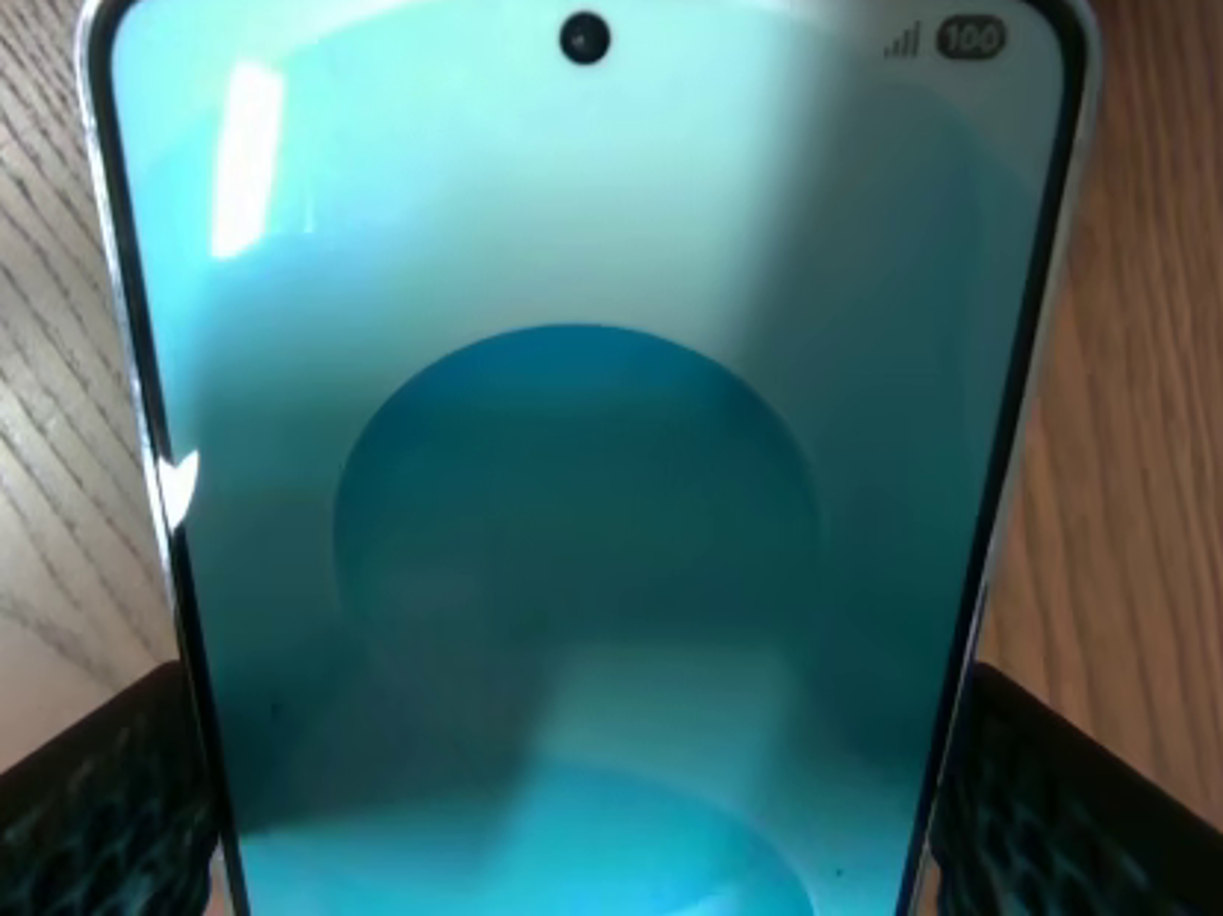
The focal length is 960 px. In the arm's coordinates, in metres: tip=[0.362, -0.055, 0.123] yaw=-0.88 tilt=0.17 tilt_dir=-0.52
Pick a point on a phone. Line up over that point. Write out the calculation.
Phone: pixel (584, 222)
Spot straight below the gripper: (552, 726)
Gap right in the image ~ 0.001 m
Gap up in the image ~ 0.052 m
Image right, in the arm's axes = (cos(yaw), sin(yaw)) = (cos(-0.88), sin(-0.88)) = (0.637, -0.771)
Image up, in the arm's axes = (-sin(yaw), cos(yaw)) = (0.771, 0.637)
Move = gap right * image right + gap up * image up = 0.001 * (0.637, -0.771) + 0.052 * (0.771, 0.637) = (0.041, 0.032) m
New position = tip + move = (0.362, -0.055) + (0.041, 0.032) = (0.403, -0.023) m
Distance to move = sqrt(0.041**2 + 0.032**2) = 0.052 m
Already lined up (within 0.02 m)? 0.052 >= 0.02, so no
